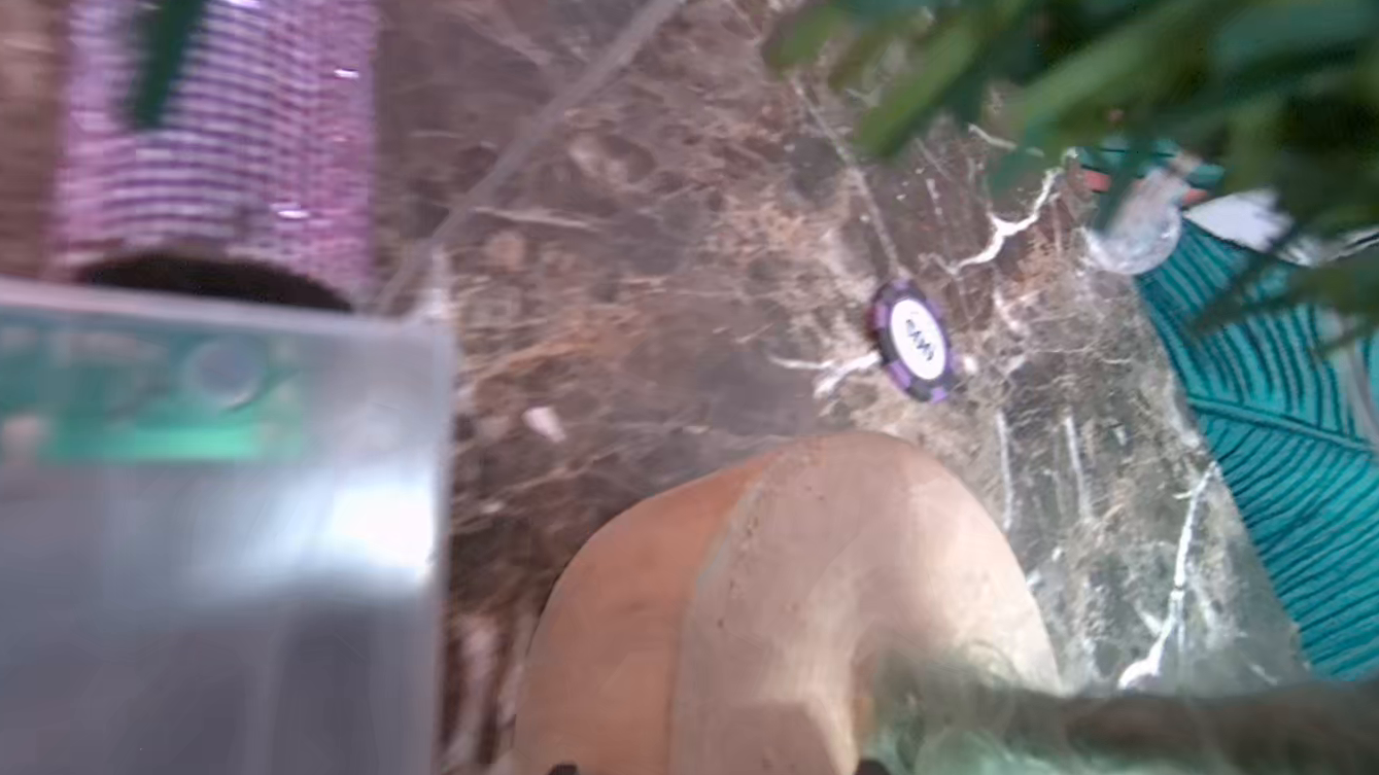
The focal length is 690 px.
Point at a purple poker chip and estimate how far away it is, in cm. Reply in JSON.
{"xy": [910, 333], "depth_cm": 22.7}
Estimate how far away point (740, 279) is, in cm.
18.9
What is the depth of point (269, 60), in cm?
9.6
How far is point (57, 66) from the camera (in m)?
0.107
